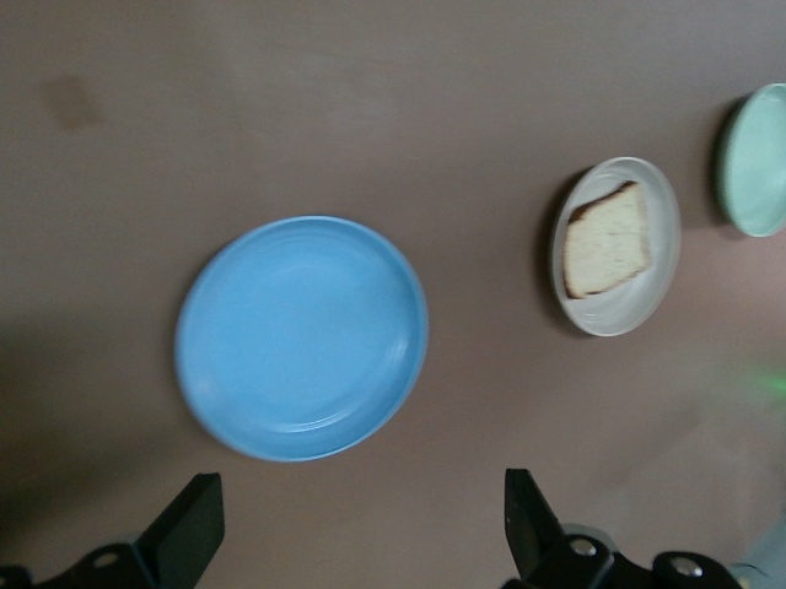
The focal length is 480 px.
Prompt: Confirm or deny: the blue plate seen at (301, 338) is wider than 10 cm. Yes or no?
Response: yes

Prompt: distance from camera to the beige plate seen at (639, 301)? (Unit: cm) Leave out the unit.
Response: 56.9

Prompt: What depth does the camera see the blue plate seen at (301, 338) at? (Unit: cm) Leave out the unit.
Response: 39.0

